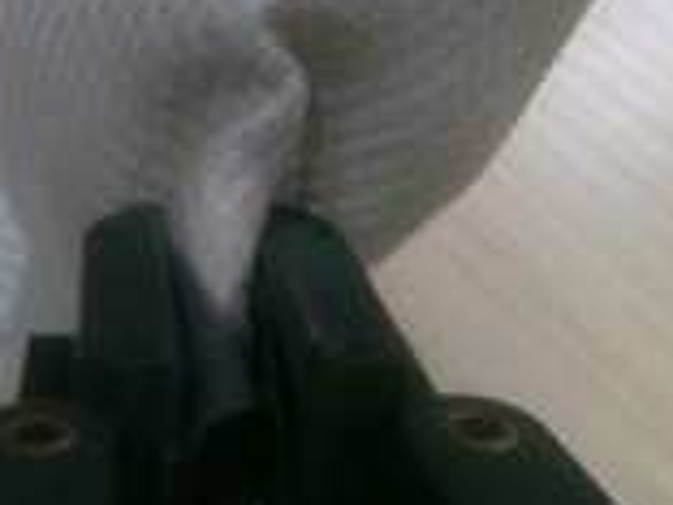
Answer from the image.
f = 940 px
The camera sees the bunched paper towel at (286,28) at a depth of 4 inches.
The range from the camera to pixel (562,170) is 8 inches.
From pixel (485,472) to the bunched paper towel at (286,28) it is 2 inches.
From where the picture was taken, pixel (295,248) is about 4 inches away.
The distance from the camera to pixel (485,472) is 3 inches.
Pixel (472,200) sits 8 inches from the camera.
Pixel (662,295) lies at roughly 8 inches from the camera.
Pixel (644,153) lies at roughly 9 inches from the camera.
